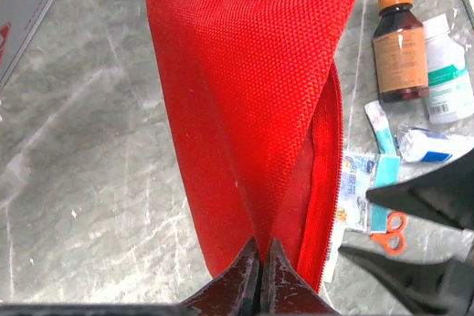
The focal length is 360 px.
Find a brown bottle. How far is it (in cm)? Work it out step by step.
Position in the image: (398, 36)
Edge pixels: (373, 45), (424, 39)
Apparent span = sqrt((424 - 373)^2 + (45 - 39)^2) = 51 px
Physical span: about 4.4 cm
Distance = focal length * physical span / apparent span = 360 * 4.4 / 51 = 31.1 cm
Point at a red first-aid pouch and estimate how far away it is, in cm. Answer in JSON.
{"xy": [250, 81], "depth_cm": 10.8}
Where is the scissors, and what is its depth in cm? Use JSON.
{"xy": [393, 241], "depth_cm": 38.0}
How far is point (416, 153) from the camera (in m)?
0.354
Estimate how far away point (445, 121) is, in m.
0.361
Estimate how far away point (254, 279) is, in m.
0.099
